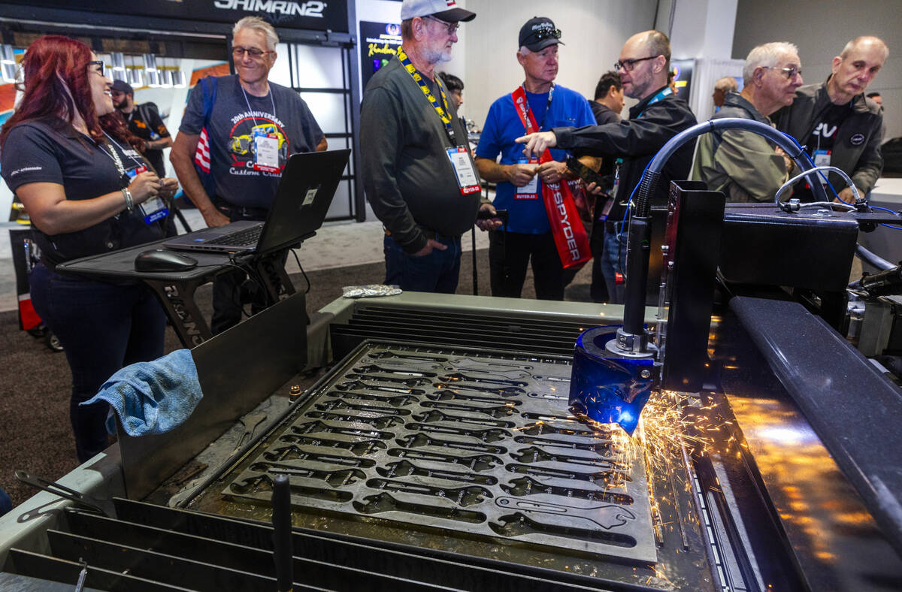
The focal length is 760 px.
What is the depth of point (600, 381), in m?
1.248
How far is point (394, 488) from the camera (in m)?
1.239
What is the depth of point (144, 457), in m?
1.267
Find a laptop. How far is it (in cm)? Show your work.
Position in the image: (283, 212)
Opposite edges: (171, 249), (350, 153)
Size in the image = sqrt((350 - 171)^2 + (249 - 153)^2) = 203 px
Actual size: about 46.4 cm
Distance = focal length * actual size / size in the image = 760 * 46.4 / 203 = 173.7 cm
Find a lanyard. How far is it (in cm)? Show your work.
Position in the image: (429, 94)
Opposite edges: (398, 46), (456, 144)
Size in the image = sqrt((456 - 398)^2 + (144 - 46)^2) = 114 px
Actual size: about 38.4 cm
Distance = focal length * actual size / size in the image = 760 * 38.4 / 114 = 256.0 cm
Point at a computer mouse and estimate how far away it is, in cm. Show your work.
Position in the image: (163, 261)
Opposite edges: (134, 261), (197, 262)
Size in the image = sqrt((197 - 134)^2 + (262 - 261)^2) = 63 px
Actual size: about 12.6 cm
Distance = focal length * actual size / size in the image = 760 * 12.6 / 63 = 152.0 cm
